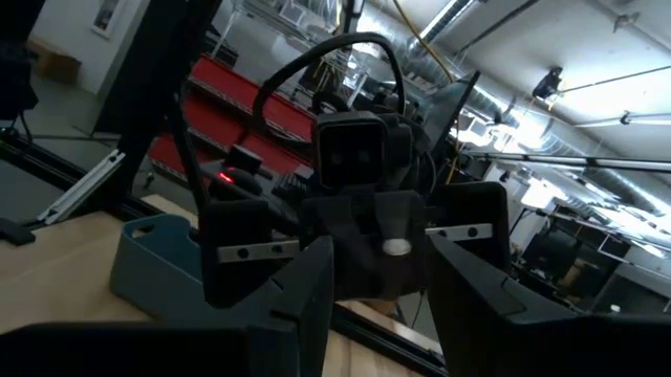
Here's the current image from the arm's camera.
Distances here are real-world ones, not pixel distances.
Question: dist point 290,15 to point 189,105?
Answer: 2.19 m.

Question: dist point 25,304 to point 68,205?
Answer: 0.20 m.

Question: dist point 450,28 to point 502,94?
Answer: 1.27 m.

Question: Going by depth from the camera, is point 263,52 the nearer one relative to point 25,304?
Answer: No.

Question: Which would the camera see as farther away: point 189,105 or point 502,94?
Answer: Point 502,94.

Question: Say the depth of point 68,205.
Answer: 0.50 m.

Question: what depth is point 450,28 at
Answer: 3.73 m.

